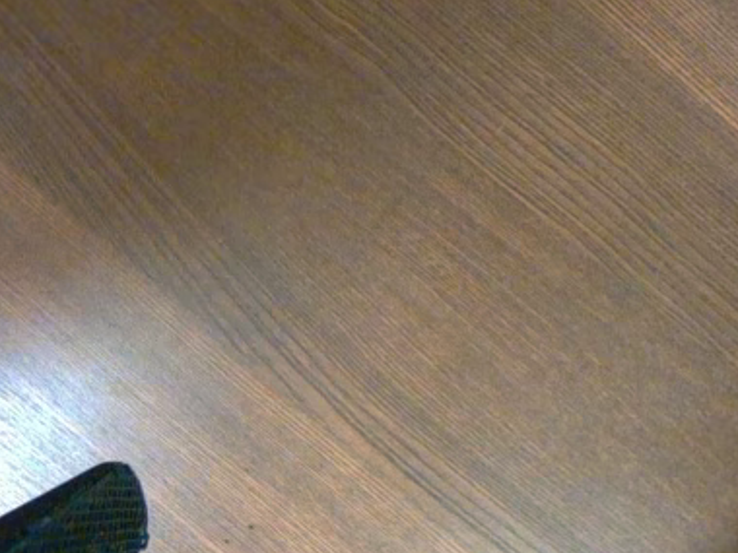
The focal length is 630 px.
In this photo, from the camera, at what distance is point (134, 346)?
39.1 centimetres

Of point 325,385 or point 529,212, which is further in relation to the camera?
point 325,385

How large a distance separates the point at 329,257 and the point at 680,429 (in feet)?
0.73

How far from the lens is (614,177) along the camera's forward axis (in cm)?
33.7

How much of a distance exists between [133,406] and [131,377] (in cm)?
1.7

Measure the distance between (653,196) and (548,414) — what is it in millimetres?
136

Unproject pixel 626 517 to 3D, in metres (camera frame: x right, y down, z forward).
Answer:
(0.145, 0.136, 0.339)

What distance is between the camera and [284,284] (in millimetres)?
373

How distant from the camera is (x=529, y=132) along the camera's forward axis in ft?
1.13

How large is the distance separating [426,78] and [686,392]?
230 millimetres

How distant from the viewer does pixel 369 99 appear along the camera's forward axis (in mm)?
362

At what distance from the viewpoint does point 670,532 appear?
13.18 inches

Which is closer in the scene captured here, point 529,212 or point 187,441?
point 529,212

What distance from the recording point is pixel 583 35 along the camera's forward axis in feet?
1.11

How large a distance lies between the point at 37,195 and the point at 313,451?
22.1cm

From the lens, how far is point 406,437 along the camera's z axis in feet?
1.19

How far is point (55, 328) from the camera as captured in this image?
400 mm

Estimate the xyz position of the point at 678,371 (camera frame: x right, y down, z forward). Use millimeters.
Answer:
(173, 54, 332)

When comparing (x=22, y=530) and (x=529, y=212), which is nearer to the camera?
(x=22, y=530)

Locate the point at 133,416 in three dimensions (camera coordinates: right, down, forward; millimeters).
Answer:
(-136, 82, 392)

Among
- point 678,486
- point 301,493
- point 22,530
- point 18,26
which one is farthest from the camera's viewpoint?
point 18,26

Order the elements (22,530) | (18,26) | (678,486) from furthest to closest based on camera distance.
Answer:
(18,26) → (678,486) → (22,530)

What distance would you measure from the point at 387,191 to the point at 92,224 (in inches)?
6.89
